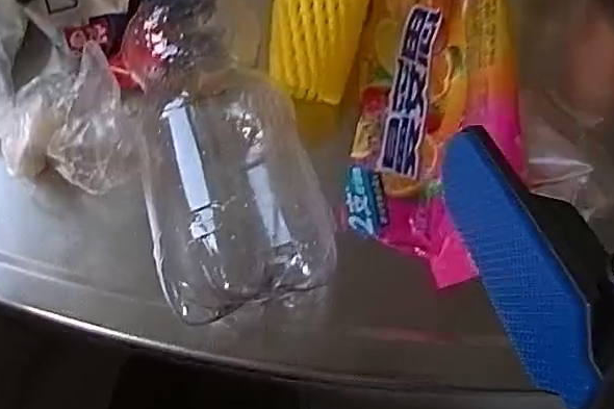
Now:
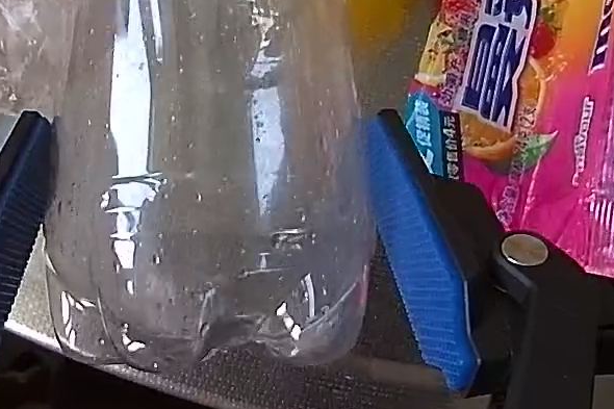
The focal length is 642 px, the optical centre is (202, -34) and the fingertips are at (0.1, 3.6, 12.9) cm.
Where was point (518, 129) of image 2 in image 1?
[421, 178]
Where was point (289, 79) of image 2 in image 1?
[270, 161]
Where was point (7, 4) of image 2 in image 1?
[97, 121]
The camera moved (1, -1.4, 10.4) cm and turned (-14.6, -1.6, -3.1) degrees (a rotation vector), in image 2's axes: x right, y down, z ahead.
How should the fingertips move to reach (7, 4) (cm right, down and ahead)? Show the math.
Match in image 1: (97, 121)
Lens distortion: small
Corrected for the turn = (97, 121) rotated by (14.6, 1.6, 3.1) degrees = (114, -51)
Parallax in x = 114 − 7 = 107 px
Pixels from centre = 114 − 202 = -88 px
Depth = (focal length × move right − pixels from centre × move ahead) / parallax = (642 × 1 − (-88) × 10.4) / 107 = (642 − (-915.2)) / 107 = 1557.2 / 107 = 14.6 cm
Right of the camera ≈ -4.6 cm
Down from the camera ≈ 0.9 cm
Offset = (right, down, depth) − fingertips = (-4.6, 0.9, 14.6) − (0.1, 3.6, 12.9) = (-4.7, -2.7, 1.7) cm
If I closed now, would that point be between the fingertips? no
